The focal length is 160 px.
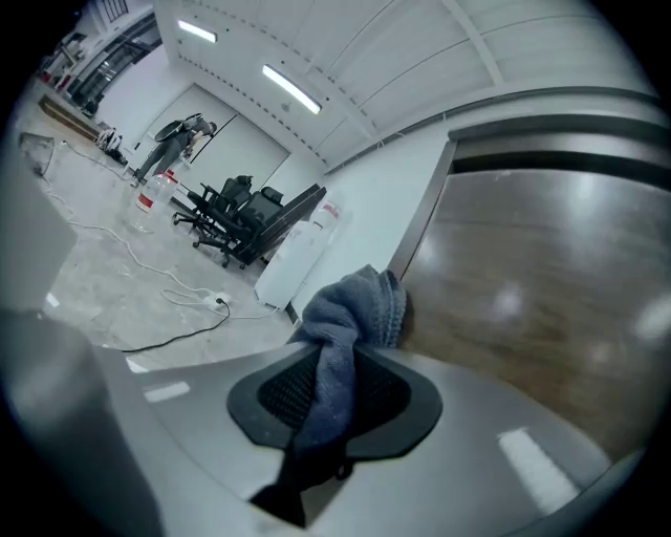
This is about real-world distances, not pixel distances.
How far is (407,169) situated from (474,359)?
153.1 cm

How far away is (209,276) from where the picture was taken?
1.011 m

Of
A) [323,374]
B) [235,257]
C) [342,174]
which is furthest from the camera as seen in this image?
[342,174]

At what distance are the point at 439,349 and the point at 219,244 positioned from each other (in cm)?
198.3

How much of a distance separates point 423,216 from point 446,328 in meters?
0.098

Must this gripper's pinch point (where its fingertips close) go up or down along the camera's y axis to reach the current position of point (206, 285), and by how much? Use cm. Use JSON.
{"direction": "down", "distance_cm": 8.2}

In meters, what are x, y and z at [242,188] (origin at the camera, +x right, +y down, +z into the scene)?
(-1.427, -1.137, 1.972)

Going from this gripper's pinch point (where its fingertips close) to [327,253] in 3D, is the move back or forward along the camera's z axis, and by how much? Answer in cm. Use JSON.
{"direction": "forward", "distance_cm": 129.5}

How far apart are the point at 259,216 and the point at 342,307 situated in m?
2.055

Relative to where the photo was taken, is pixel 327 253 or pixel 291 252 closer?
pixel 291 252

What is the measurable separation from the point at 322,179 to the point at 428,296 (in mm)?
3966

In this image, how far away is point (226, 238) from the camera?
159.7 cm

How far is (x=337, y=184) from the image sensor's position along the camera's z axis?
246.9 cm

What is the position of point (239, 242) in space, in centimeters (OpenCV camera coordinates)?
(-129.3, -29.5, 182.6)

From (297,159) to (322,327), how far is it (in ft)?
12.866

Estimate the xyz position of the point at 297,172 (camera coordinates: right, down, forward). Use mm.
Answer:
(-947, -2064, 3143)

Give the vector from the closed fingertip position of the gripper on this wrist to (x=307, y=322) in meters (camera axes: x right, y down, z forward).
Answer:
(-0.015, -0.013, -0.001)

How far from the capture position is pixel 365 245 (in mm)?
1072

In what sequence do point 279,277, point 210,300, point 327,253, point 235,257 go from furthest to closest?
1. point 235,257
2. point 327,253
3. point 279,277
4. point 210,300

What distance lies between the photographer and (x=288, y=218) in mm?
2211

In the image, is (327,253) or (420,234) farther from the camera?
(327,253)

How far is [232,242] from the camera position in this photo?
1.776 meters

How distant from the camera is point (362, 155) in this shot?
2444 millimetres

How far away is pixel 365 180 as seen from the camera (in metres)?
1.708

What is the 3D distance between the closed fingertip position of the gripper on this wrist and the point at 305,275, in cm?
133.1

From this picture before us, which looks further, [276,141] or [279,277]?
[276,141]

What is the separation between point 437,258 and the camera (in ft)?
0.338
